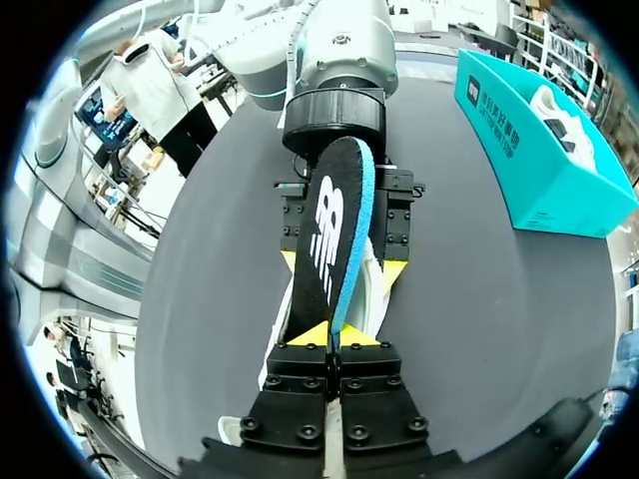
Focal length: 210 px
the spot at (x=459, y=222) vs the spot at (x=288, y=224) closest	The spot at (x=288, y=224).
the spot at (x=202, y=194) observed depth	0.37 m.
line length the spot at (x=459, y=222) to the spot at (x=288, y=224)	0.20 m.
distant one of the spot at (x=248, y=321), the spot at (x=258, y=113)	The spot at (x=258, y=113).
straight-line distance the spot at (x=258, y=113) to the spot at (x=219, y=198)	0.31 m.
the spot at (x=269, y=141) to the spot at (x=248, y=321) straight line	0.35 m.
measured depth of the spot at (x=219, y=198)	0.35 m.
